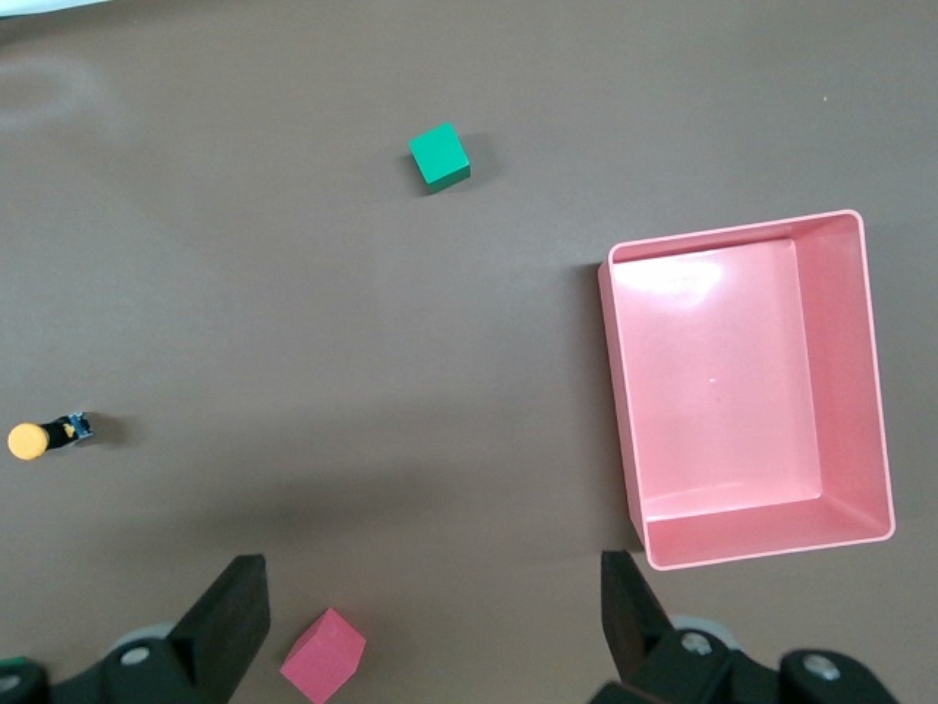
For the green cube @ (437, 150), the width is 48 millimeters.
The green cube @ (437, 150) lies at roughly 580 millimeters from the camera.
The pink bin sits 632 millimeters from the camera.
